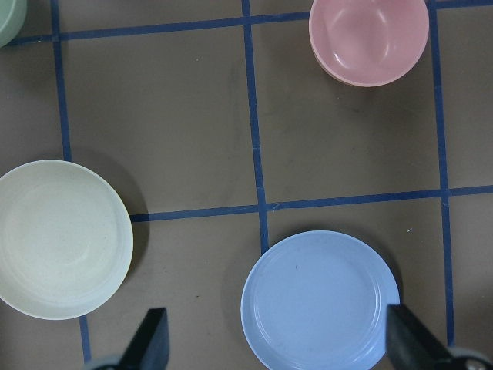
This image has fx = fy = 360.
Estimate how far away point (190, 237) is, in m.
0.47
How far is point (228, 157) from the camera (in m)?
0.47
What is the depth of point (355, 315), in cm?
47.4
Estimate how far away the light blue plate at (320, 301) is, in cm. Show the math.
Physical span ≈ 20.5 cm
Opposite edges: (241, 300), (399, 300)
Span in pixels = 399 - 241 = 158 px
Depth = focal length × physical span / span in pixels = 360 × 20.5 / 158 = 46.7 cm
